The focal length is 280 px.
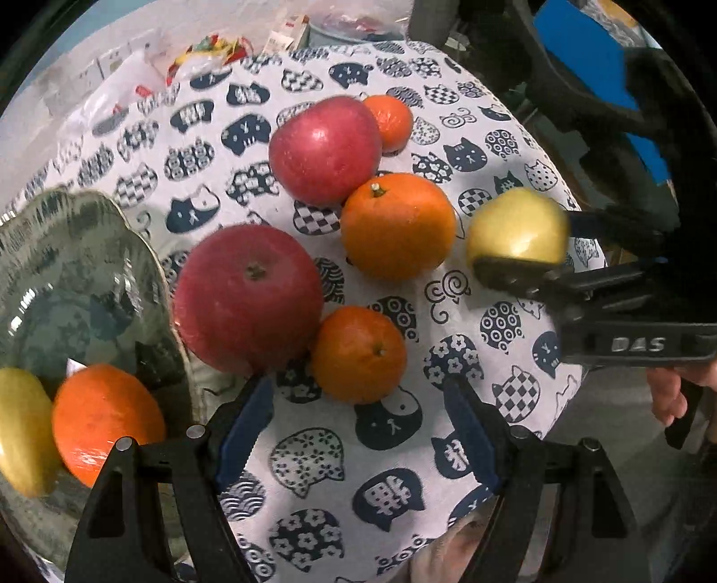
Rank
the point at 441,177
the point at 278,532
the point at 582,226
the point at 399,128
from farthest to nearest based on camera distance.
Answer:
1. the point at 441,177
2. the point at 399,128
3. the point at 582,226
4. the point at 278,532

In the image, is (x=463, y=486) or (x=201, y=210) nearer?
(x=463, y=486)

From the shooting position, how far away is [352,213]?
0.453 ft

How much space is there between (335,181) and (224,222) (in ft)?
0.262

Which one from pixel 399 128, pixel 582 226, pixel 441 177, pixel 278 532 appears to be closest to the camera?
pixel 278 532

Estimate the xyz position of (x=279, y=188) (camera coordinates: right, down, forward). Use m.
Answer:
(-0.054, -0.080, 0.175)

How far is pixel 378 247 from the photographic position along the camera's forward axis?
0.133 metres

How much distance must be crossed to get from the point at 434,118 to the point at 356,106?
0.137 metres

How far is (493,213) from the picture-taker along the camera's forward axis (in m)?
0.127

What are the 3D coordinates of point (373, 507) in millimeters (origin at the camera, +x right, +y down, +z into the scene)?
(9, 110, 118)

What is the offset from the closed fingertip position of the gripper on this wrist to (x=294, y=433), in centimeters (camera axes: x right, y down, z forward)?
(-3.4, 3.6, 0.5)

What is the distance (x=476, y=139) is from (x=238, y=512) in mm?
345

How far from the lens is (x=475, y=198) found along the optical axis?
20.6 cm

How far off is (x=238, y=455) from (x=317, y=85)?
27.1 centimetres

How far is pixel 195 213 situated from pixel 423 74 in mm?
276

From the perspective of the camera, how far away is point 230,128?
0.168m

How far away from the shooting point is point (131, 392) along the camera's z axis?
0.085 meters

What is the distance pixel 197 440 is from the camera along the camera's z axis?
2.59 inches

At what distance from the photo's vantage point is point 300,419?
139mm

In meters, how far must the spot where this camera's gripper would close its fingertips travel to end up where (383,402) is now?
0.031

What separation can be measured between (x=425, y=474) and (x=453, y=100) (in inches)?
13.18

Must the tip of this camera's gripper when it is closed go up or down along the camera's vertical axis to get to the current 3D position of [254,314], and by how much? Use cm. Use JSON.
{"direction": "up", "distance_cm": 3.0}

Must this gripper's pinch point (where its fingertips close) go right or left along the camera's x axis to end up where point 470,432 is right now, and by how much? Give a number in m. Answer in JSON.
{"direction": "right", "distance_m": 0.038}

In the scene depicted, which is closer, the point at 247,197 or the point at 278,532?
the point at 278,532

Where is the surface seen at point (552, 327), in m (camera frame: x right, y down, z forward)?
(0.161, 0.020, 0.184)

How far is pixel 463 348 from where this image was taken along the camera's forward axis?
0.168 m
